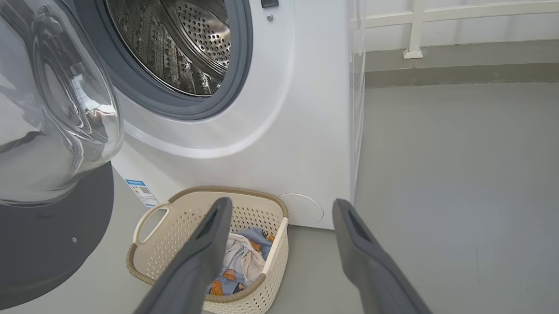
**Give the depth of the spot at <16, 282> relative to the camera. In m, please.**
0.212 metres

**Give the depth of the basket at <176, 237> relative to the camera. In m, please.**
0.541 metres

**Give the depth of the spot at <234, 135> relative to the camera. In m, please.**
0.458 metres

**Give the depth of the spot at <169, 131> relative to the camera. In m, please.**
0.498 metres

